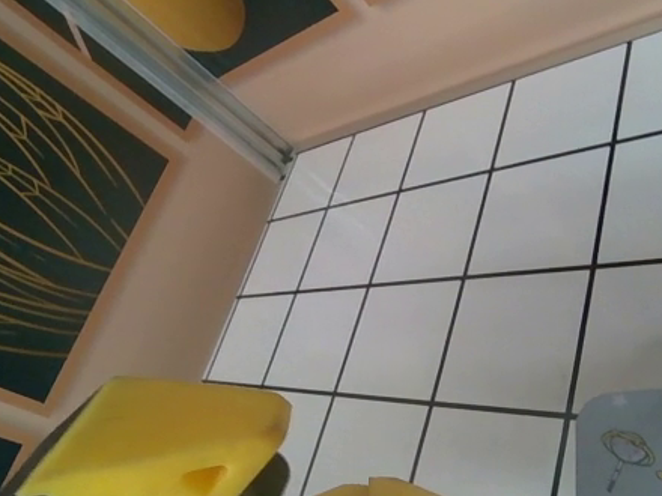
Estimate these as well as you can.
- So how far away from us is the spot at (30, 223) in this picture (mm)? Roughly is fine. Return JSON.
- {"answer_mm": 615}
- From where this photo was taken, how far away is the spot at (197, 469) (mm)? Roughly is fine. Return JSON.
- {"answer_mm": 88}
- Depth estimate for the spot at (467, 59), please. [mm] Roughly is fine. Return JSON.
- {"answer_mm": 577}
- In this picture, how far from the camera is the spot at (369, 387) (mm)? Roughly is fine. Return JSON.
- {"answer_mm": 455}
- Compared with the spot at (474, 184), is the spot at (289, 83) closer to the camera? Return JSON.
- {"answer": false}
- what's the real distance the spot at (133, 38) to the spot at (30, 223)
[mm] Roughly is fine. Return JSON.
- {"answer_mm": 235}
